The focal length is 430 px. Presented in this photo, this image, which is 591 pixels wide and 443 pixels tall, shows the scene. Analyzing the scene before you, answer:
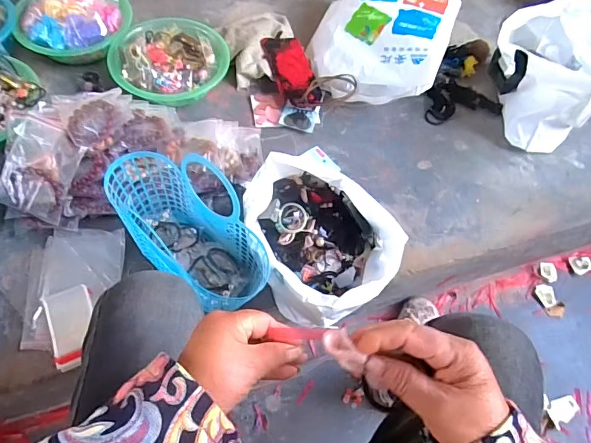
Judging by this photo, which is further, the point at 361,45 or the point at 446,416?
the point at 361,45

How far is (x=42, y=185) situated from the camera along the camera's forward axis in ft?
2.35

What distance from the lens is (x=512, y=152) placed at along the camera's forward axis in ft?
3.16

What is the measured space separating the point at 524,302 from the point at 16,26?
125.7 cm

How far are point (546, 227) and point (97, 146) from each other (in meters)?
0.86

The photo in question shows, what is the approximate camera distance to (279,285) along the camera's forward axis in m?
0.63

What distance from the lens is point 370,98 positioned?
920 millimetres

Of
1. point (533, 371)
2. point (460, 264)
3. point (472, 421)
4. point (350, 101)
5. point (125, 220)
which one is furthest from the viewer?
point (350, 101)

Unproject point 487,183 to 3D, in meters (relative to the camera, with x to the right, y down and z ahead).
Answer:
(0.400, -0.079, 0.904)

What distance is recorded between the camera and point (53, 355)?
66.1cm

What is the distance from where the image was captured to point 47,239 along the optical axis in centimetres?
74.8

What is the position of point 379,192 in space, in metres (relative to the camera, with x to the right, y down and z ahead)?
(0.168, -0.057, 0.865)

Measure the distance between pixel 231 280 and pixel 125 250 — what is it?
0.21 meters

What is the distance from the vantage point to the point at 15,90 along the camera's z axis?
81.6cm

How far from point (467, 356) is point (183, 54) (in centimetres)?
84.9

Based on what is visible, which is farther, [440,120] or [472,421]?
[440,120]

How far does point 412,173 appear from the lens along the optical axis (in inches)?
35.64

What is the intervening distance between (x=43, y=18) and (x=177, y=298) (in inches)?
29.76

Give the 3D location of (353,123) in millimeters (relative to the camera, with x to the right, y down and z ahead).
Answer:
(130, -219, 964)

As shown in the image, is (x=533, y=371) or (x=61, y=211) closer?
(x=533, y=371)

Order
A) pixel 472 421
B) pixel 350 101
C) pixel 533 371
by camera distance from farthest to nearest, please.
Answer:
pixel 350 101, pixel 533 371, pixel 472 421

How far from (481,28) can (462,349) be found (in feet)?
3.82

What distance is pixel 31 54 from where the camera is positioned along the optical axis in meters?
0.93
